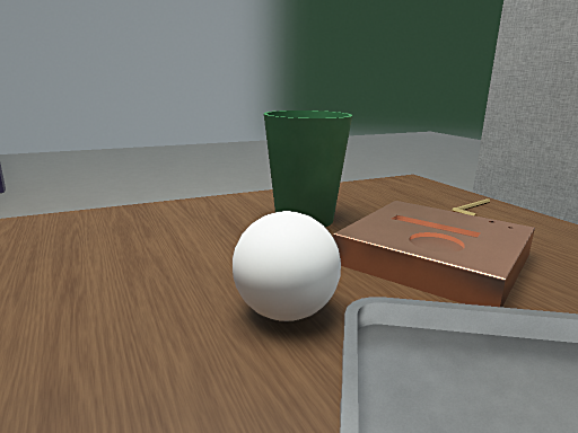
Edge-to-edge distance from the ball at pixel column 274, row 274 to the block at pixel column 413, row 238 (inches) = 2
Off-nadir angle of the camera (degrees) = 71
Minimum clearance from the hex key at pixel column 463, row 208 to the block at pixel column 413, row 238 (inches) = 3
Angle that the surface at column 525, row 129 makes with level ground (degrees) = 90
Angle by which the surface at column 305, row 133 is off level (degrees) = 83
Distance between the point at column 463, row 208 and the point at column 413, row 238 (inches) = 7
